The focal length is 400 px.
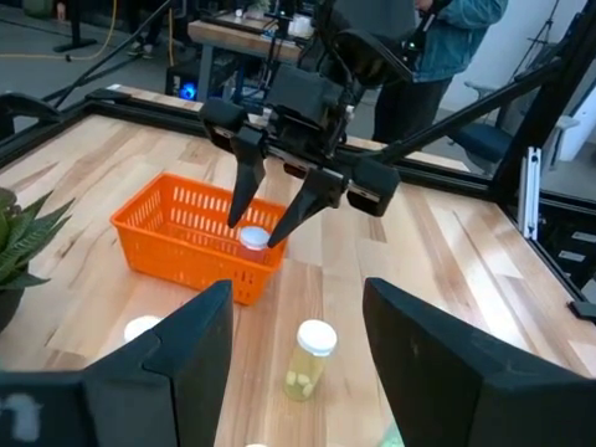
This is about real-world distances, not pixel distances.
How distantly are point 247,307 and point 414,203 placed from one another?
0.38 metres

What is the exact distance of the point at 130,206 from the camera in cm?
36.4

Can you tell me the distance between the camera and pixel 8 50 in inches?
133.92

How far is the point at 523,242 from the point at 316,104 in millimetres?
465

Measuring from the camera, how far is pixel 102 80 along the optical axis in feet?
10.91

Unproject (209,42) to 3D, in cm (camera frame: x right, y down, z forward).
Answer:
(-40.2, -81.3, 178.2)

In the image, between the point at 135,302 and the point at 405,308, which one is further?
the point at 135,302

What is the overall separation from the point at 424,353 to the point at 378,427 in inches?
10.13

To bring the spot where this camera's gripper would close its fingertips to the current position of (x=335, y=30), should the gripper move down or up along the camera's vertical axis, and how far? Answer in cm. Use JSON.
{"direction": "up", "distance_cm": 16.5}

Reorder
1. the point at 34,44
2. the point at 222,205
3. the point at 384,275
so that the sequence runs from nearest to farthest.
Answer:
1. the point at 222,205
2. the point at 384,275
3. the point at 34,44

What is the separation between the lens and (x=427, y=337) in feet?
0.24

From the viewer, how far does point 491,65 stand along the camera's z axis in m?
3.57

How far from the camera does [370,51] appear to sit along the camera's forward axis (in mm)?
295

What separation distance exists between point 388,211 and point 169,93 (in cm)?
225.1

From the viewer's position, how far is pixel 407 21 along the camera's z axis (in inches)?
11.68

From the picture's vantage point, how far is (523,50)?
11.473 feet

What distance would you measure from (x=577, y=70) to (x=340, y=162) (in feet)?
1.56

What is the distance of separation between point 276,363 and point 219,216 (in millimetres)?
177

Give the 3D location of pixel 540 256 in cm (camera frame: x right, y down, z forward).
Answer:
(34.3, 4.7, 59.5)

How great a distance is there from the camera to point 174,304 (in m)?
0.35

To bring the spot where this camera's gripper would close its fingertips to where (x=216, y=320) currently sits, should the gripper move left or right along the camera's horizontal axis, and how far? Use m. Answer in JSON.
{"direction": "left", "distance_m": 0.018}

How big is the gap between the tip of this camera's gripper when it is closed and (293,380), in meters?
0.20

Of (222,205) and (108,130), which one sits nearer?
(222,205)

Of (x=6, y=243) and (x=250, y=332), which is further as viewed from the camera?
(x=250, y=332)

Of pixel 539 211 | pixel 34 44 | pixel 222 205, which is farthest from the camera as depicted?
pixel 34 44

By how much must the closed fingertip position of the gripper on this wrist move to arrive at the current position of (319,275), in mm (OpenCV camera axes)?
(21, 35, 324)

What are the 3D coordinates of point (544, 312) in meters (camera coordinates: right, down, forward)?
(0.279, 0.101, 0.477)
